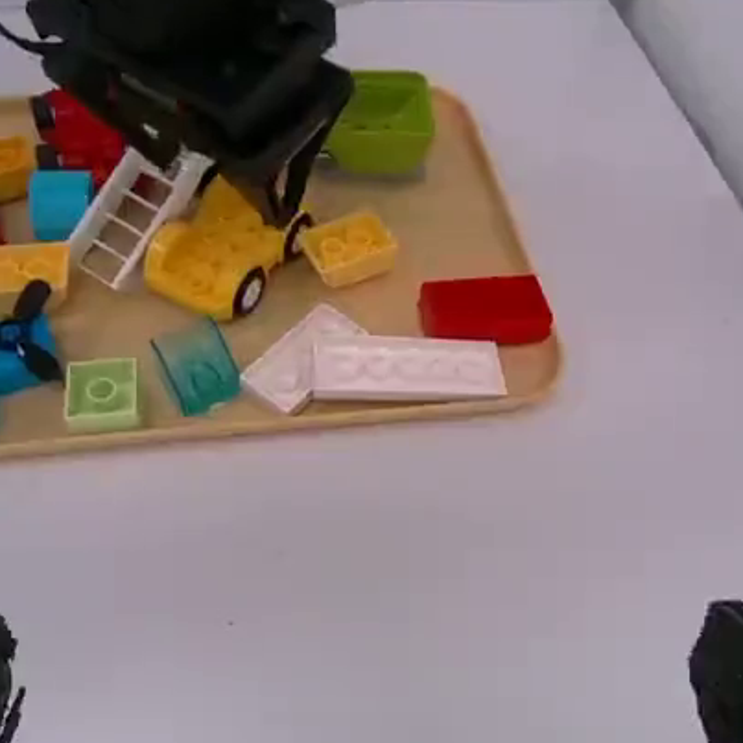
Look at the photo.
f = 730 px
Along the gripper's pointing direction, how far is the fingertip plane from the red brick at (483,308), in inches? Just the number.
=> 11.4
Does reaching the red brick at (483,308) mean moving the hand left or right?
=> right
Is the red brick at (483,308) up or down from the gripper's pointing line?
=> down
